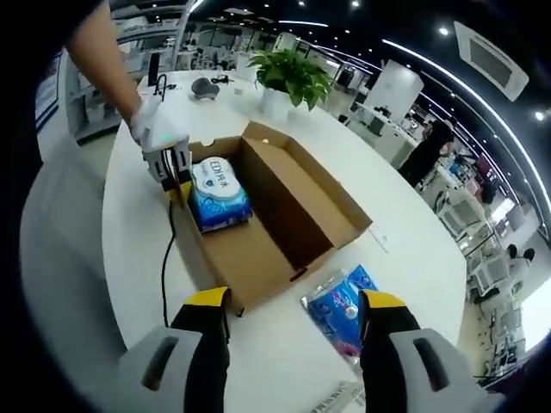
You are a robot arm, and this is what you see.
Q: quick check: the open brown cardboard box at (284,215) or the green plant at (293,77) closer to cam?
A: The open brown cardboard box, I think.
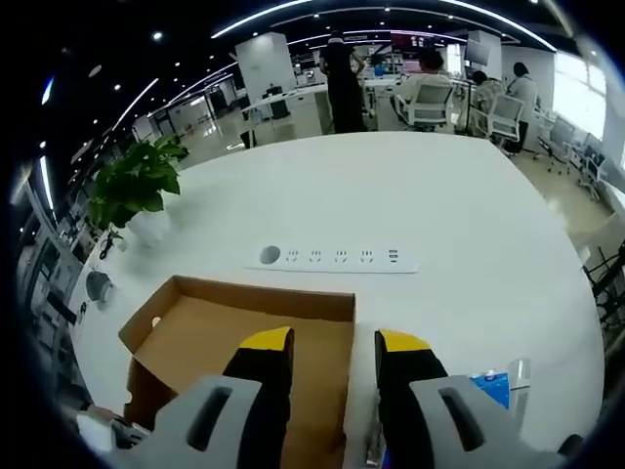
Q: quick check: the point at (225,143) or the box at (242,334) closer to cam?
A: The box at (242,334), I think.
